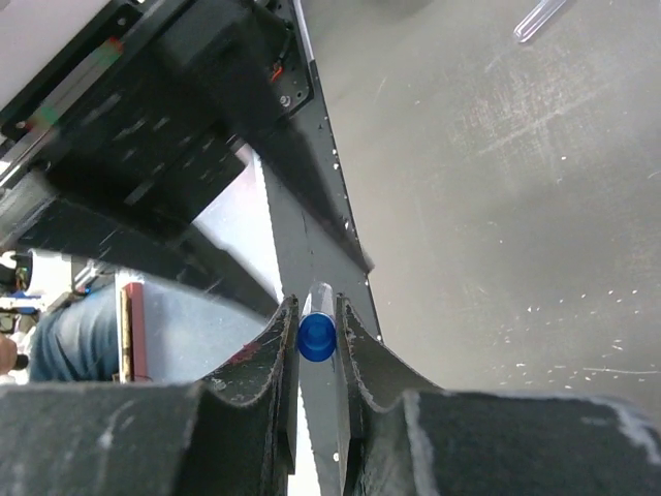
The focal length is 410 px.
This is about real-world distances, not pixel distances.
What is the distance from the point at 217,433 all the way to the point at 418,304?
33.4 cm

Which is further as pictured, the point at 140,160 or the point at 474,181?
the point at 474,181

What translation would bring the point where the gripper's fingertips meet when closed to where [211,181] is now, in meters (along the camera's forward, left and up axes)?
(0.030, 0.049, 0.051)

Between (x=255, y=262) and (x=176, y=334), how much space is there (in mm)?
213

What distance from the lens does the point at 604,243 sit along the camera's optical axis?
0.874ft

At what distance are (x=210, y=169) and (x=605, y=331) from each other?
0.263m

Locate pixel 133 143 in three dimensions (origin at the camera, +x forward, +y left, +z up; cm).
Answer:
(13.0, 6.4, 3.5)

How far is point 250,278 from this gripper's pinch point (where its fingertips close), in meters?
0.048

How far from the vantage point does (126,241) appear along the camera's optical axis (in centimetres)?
13.3

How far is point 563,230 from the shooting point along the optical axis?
28.4 cm

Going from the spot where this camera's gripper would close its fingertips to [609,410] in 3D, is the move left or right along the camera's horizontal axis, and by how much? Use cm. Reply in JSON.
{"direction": "right", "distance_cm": 2.7}

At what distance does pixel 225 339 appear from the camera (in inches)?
21.12

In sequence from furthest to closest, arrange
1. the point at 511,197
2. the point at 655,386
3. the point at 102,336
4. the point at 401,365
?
the point at 102,336 → the point at 511,197 → the point at 655,386 → the point at 401,365

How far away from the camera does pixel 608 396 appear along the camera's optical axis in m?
0.258

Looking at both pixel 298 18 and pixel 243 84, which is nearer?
pixel 243 84

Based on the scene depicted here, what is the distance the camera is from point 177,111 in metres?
0.132

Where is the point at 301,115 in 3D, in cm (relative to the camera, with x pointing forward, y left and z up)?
(48.1, 3.5, 16.2)

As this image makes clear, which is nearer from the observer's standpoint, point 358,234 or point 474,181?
point 474,181

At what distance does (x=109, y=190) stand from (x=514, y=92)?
0.989ft

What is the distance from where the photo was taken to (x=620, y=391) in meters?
0.254

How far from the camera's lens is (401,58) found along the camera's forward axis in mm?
392

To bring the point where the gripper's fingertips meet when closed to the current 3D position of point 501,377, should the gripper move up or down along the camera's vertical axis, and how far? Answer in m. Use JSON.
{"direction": "down", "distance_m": 0.075}

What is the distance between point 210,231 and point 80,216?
476 mm

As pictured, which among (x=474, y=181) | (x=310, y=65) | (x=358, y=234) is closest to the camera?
(x=474, y=181)

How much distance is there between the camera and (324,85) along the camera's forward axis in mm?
460

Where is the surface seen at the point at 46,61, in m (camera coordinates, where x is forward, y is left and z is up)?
(0.109, 0.077, 0.052)

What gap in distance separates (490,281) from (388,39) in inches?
10.25
